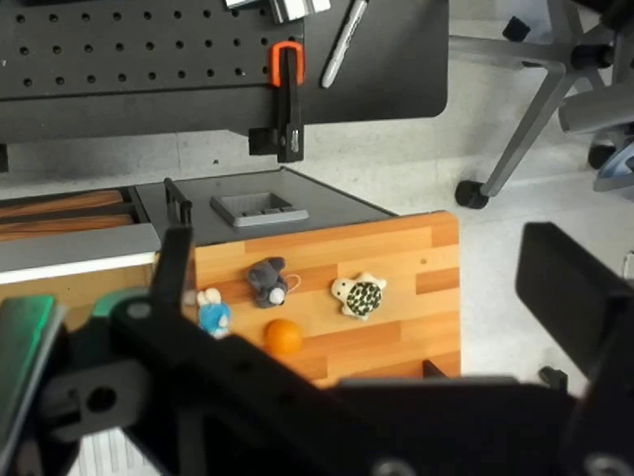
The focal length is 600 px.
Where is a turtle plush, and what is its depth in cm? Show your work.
Position in the image: (359, 291)
Edge pixels: (349, 316), (363, 273)
Apparent span = sqrt((363 - 349)**2 + (316 - 273)**2) = 45 px
Actual span ~ 5.8 cm
Distance = focal length * actual span / apparent span = 600 * 5.8 / 45 = 77.3 cm
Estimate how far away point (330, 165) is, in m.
1.44
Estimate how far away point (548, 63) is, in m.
1.42
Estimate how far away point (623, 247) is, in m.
1.76
